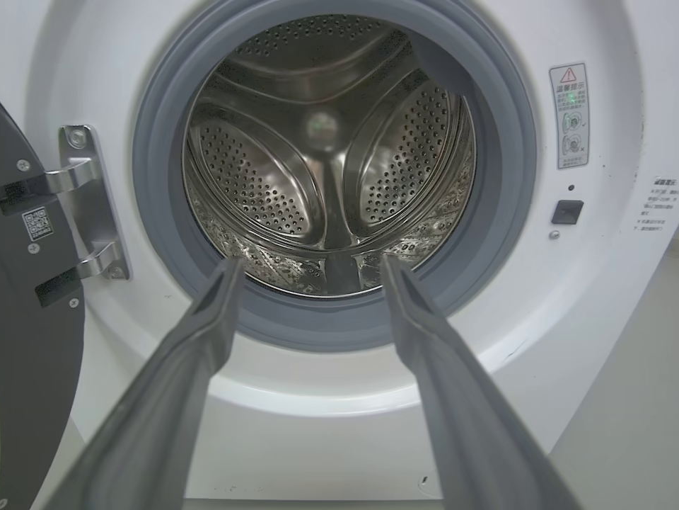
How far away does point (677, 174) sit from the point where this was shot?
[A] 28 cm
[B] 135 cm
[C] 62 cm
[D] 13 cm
A

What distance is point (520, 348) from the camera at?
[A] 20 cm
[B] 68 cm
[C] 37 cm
C

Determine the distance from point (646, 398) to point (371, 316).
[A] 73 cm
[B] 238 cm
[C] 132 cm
A

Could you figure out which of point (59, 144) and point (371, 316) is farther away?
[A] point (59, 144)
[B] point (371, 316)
B

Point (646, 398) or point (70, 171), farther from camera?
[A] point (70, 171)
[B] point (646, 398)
B

